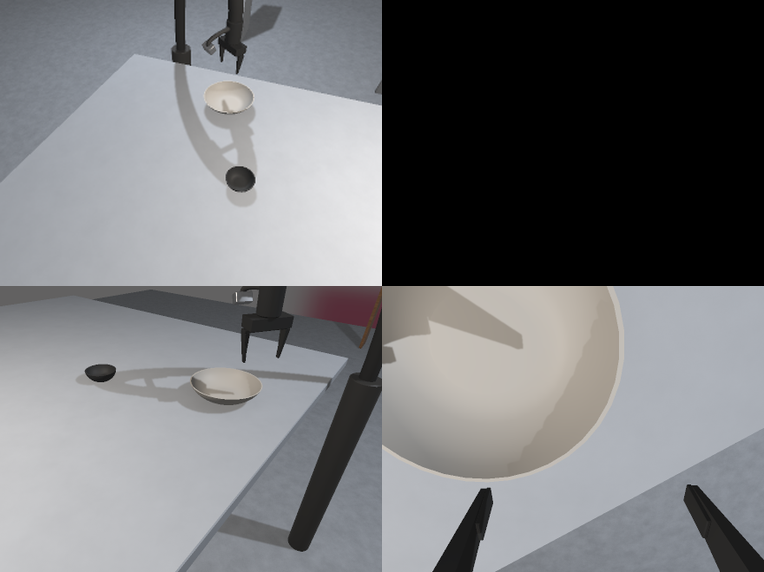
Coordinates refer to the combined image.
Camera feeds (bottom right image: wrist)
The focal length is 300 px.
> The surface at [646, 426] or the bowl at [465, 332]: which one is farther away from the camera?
The surface at [646, 426] is further away.
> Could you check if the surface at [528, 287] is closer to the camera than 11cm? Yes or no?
no
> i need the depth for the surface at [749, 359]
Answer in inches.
9in from the camera.
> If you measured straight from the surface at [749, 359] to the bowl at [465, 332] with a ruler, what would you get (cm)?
Just about 20cm.
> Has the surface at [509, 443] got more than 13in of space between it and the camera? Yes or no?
no
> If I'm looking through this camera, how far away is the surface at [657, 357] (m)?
Close to 0.22m.
